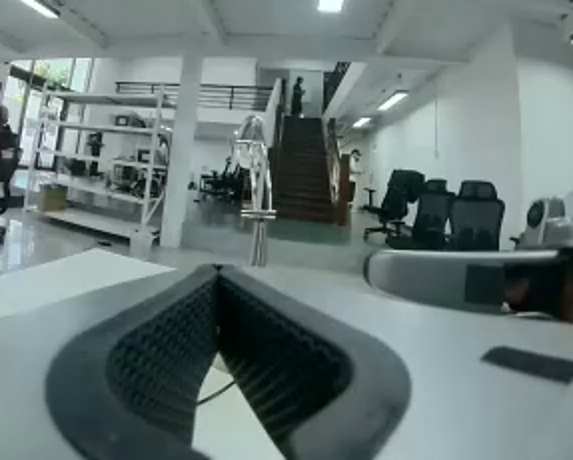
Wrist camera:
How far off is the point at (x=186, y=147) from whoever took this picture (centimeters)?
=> about 343.7 centimeters
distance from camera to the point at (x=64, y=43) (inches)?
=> about 121.3 inches
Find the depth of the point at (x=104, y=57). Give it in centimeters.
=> about 332.5 centimeters
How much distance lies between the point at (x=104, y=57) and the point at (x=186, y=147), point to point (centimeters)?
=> about 202.2 centimeters
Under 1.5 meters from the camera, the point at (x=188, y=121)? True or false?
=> false
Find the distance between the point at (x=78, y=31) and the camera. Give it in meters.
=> about 2.600 meters
